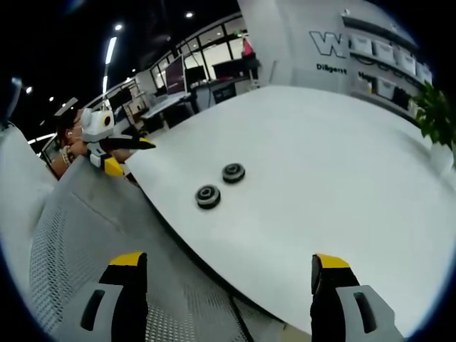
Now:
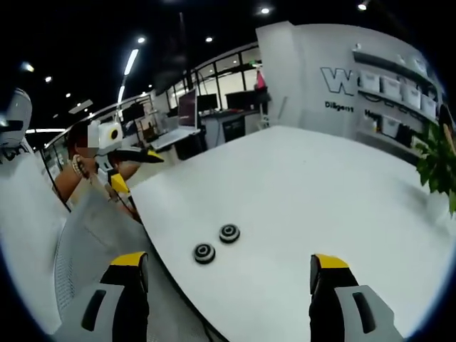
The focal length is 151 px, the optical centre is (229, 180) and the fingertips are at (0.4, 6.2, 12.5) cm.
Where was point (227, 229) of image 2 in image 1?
[231, 168]
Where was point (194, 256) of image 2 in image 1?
[197, 200]
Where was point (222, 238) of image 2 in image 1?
[226, 178]
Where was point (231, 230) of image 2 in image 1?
[235, 168]
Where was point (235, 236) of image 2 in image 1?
[240, 175]
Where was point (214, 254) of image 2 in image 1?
[219, 196]
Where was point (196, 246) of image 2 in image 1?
[198, 190]
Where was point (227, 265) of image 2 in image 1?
[233, 209]
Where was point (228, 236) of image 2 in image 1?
[232, 174]
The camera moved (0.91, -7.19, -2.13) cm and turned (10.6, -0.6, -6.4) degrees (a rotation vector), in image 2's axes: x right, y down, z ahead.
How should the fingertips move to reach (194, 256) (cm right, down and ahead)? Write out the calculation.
In image 1: (197, 200)
Lens distortion: too large to triangulate
Estimated depth ≈ 26.2 cm
Right of the camera ≈ -6.8 cm
Down from the camera ≈ 14.6 cm
From the fingertips = (right, down, depth) - fingertips = (-6.8, 14.6, 26.2) - (0.4, 6.2, 12.5) = (-7.2, 8.4, 13.7) cm
Would the fingertips close on that exact spot? no
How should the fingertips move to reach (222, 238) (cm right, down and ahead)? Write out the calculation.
In image 1: (226, 178)
Lens distortion: too large to triangulate
Estimated depth ≈ 29.4 cm
Right of the camera ≈ -1.5 cm
Down from the camera ≈ 11.8 cm
From the fingertips = (right, down, depth) - fingertips = (-1.5, 11.8, 29.4) - (0.4, 6.2, 12.5) = (-1.9, 5.6, 16.9) cm
Would the fingertips close on that exact spot? no
